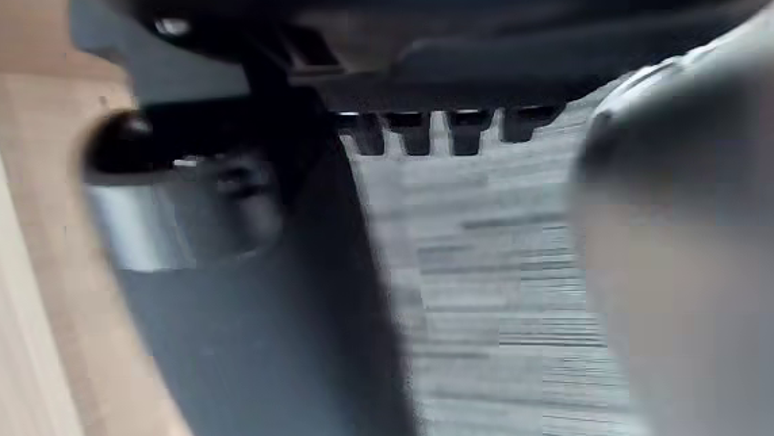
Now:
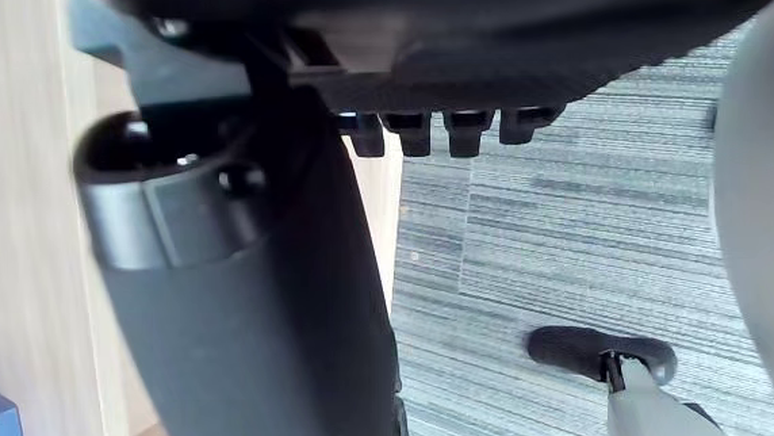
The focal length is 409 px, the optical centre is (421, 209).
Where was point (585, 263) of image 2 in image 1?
[528, 288]
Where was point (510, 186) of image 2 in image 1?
[446, 233]
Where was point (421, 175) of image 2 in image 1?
hidden
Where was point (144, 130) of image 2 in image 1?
on the gripper
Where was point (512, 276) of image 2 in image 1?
[472, 315]
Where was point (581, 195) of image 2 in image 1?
[507, 228]
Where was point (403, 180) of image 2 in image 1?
hidden
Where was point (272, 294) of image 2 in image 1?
on the gripper
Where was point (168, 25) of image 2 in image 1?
on the gripper
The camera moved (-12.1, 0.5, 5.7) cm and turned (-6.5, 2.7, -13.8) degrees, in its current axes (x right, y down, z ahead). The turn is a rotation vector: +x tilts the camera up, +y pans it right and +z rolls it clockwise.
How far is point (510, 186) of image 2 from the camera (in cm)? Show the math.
Match in image 1: (446, 233)
Lens distortion: small
With the camera's turn undone = (446, 233) rotated by (6.5, -2.7, 13.8) degrees = (426, 190)
Disparity in x = 426 - 510 = -84 px
Pixels from centre = 426 - 421 = 5 px
Depth = (focal length × move right - pixels from centre × move ahead) / disparity = (409 × (-12.1) - 5 × 5.7) / (-84) = (-4948.9 - 28.5) / (-84) = -4977.4 / (-84) = 59.3 cm
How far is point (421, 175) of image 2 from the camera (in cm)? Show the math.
Match in image 1: hidden, so can't triangulate
Depth by eye ≈ 64.9 cm
